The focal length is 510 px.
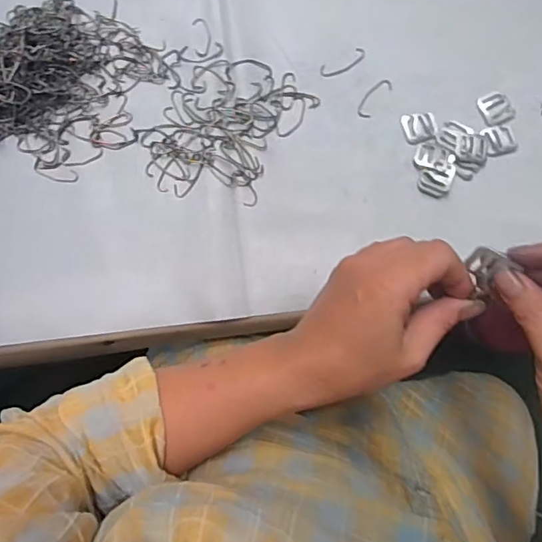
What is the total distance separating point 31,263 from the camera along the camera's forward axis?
412 millimetres

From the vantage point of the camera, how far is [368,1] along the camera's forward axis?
0.418 meters

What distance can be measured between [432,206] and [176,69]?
24.1 centimetres

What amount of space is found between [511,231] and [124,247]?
0.307m

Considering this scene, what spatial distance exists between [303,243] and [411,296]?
0.138m

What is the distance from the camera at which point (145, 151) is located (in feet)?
1.359

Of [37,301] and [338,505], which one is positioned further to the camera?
[37,301]

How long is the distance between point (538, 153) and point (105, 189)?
352 millimetres

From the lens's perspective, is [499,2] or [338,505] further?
[499,2]

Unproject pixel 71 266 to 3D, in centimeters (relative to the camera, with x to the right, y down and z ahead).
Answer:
(-16.9, -0.4, 41.4)

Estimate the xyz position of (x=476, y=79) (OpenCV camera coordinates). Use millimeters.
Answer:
(168, -159, 424)

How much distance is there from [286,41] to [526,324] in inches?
11.05

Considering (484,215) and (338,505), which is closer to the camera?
(338,505)

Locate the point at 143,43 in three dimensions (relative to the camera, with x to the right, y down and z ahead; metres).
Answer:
(-0.110, -0.199, 0.411)

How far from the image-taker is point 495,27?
1.390ft

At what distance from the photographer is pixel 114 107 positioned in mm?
414

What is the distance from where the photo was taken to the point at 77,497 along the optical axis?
292 mm

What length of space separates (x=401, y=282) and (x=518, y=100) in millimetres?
234

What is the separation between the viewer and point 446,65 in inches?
16.62

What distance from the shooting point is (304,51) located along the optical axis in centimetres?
41.8

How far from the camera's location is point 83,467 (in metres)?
0.314
